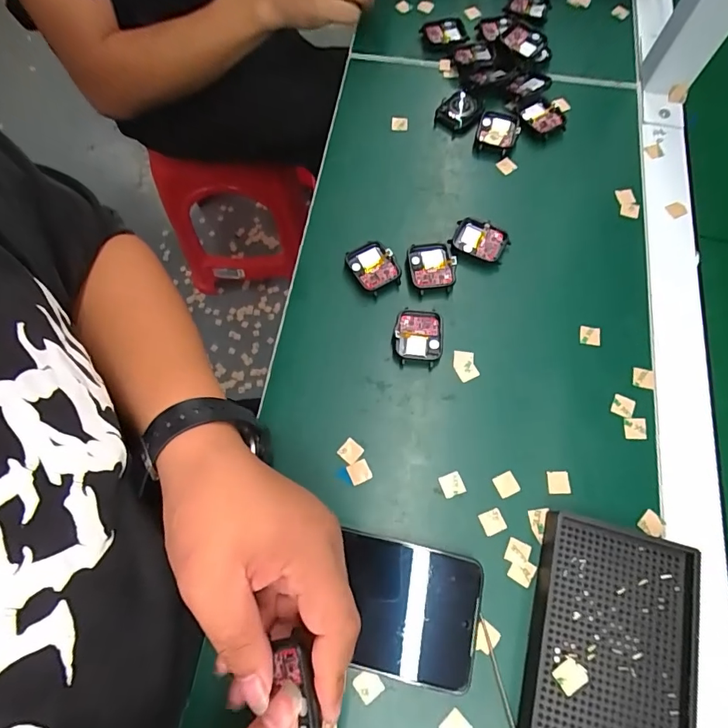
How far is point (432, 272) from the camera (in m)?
0.382
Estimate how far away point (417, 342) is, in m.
0.359
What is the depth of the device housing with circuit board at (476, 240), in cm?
39.5
